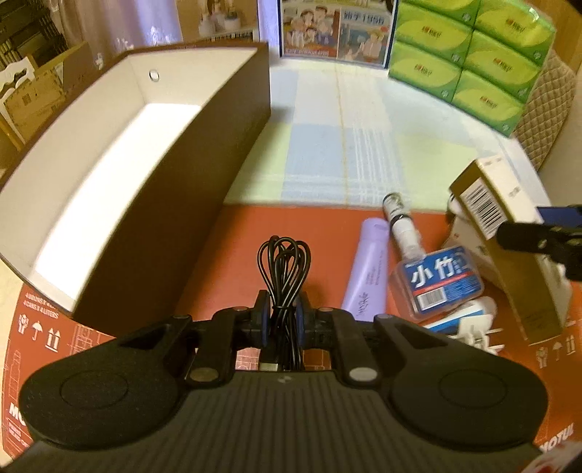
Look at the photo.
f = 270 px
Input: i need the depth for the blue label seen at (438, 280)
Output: 20.5 centimetres
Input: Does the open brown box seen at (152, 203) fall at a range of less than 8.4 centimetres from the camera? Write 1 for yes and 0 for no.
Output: 0
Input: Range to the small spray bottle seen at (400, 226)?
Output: 23.3 centimetres
